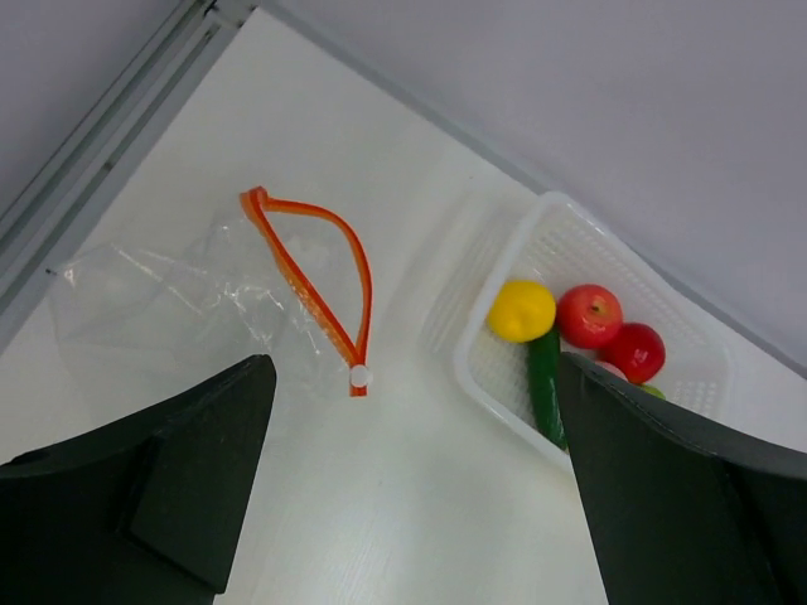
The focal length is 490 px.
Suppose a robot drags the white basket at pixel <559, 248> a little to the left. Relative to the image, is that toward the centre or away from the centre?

Toward the centre.

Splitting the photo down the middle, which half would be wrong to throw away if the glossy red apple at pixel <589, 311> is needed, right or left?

Right.

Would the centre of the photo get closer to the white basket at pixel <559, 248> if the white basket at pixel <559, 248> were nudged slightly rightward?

No.

